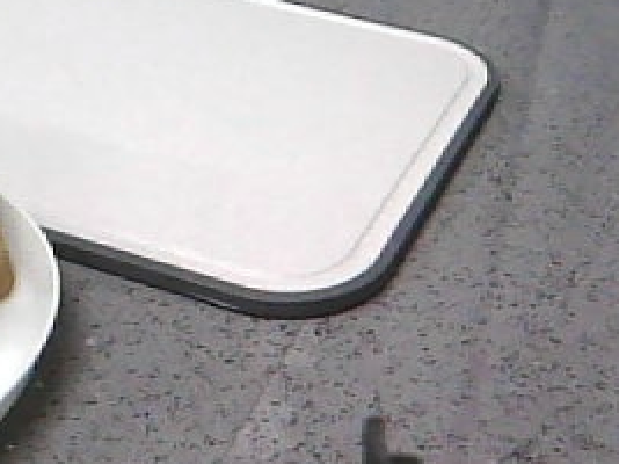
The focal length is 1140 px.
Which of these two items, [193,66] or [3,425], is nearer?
[3,425]

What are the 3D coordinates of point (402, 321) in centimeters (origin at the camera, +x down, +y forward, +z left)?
(3.2, 40.2, -3.3)

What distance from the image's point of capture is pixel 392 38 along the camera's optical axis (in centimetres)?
58.4

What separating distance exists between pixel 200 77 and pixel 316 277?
161 mm

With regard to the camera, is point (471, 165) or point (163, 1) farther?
point (163, 1)

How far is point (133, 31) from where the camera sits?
0.568 m

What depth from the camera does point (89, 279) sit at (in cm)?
41.0

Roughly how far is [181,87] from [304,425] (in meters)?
0.217

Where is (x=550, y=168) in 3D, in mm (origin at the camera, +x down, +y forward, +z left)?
(-28, 500, -106)

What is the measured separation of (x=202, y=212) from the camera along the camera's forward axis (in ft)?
1.438

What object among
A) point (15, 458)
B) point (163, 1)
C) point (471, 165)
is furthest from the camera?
point (163, 1)

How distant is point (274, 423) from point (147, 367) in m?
0.048

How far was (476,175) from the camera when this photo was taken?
0.490 meters

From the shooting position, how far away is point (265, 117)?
19.88 inches

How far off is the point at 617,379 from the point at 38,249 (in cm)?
20.1

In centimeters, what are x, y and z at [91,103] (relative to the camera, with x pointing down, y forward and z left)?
(-5.6, 50.5, 9.6)

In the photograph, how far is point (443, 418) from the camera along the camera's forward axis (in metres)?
0.362

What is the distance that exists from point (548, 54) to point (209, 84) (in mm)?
188

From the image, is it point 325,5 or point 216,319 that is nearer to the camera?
point 216,319

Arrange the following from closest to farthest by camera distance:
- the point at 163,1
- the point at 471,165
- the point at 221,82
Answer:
the point at 471,165, the point at 221,82, the point at 163,1

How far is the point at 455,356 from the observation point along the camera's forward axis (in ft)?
1.275

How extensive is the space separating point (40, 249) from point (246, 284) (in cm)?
7.1

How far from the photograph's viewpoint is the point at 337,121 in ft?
1.657
